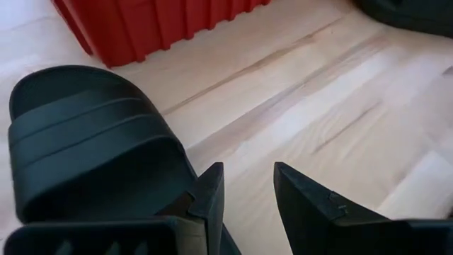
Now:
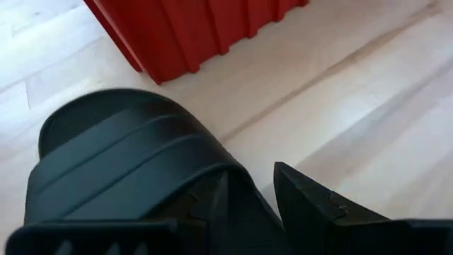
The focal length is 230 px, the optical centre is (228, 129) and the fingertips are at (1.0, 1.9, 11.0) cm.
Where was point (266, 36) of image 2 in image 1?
[200, 40]
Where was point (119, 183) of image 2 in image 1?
[82, 144]
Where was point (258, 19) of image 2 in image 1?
[194, 25]
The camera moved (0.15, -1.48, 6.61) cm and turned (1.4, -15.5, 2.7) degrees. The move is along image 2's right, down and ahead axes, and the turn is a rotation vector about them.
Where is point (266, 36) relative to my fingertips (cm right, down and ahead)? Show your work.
Same point in image 1: (200, 40)
Lens distortion: small
Without the rotation = (200, 40) rotated by (-1.4, 15.5, -2.7) degrees = (259, 46)
Shift in y = 46 - 36 = 10 px
Pixels from centre = 46 - 129 = -83 px
Depth = (focal length × move down - pixels from centre × move ahead) / shift = (230 × (-1.48) - (-83) × 6.61) / 10 = (-340.4 - (-548.63)) / 10 = 208.23 / 10 = 20.8 cm
Right of the camera = (x - centre x) × depth / focal length = (266 - 228) × 20.8 / 230 = 3.4 cm
Down from the camera = (y - centre y) × depth / focal length = (36 - 129) × 20.8 / 230 = -8.4 cm
Offset = (right, down, depth) - fingertips = (3.4, -8.4, 20.8) - (1.0, 1.9, 11.0) = (2.4, -10.3, 9.8) cm
Between the fingers? no
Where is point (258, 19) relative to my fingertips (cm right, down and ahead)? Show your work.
Same point in image 1: (194, 25)
Lens distortion: small
Without the rotation = (194, 25) rotated by (-1.4, 15.5, -2.7) degrees = (252, 33)
Shift in y = 33 - 19 = 14 px
Pixels from centre = 33 - 129 = -96 px
Depth = (focal length × move down - pixels from centre × move ahead) / shift = (230 × (-1.48) - (-96) × 6.61) / 14 = (-340.4 - (-634.56)) / 14 = 294.16 / 14 = 21.0 cm
Right of the camera = (x - centre x) × depth / focal length = (258 - 228) × 21.0 / 230 = 2.7 cm
Down from the camera = (y - centre y) × depth / focal length = (19 - 129) × 21.0 / 230 = -10.0 cm
Offset = (right, down, depth) - fingertips = (2.7, -10.0, 21.0) - (1.0, 1.9, 11.0) = (1.7, -11.9, 10.0) cm
Between the fingers? no
